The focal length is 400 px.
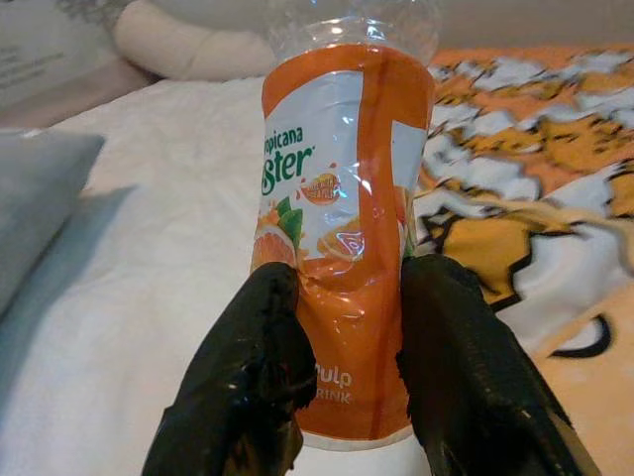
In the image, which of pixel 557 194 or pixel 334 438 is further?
pixel 557 194

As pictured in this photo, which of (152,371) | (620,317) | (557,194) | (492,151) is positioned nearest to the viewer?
(620,317)

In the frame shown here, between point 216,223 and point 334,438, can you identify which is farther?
point 216,223

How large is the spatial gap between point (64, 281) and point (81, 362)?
135 millimetres

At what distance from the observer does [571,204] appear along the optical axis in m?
0.38

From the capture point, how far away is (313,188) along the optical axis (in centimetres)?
10.6

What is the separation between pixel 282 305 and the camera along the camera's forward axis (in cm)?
8.3

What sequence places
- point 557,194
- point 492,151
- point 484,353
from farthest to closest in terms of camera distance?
point 492,151, point 557,194, point 484,353

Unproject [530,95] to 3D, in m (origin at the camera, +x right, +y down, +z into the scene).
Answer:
(0.360, -0.233, 0.673)

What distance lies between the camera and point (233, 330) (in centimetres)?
7.2

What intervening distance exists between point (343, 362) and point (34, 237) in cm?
40.8

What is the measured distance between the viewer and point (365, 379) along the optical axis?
92 mm

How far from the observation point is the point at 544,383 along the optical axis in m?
0.06

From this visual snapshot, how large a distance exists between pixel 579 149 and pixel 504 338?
0.53 metres

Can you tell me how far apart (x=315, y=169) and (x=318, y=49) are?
34mm

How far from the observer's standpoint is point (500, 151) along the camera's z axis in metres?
0.51

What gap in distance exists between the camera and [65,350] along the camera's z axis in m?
0.34

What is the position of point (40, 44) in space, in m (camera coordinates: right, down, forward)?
(-0.650, -0.441, 0.923)

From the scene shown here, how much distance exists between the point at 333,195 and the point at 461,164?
0.44 m

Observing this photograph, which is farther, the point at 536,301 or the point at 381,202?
the point at 536,301

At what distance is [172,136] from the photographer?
30.51 inches

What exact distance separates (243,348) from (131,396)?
0.28 metres

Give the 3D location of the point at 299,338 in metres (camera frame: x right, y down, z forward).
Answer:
(-0.004, 0.023, 0.086)
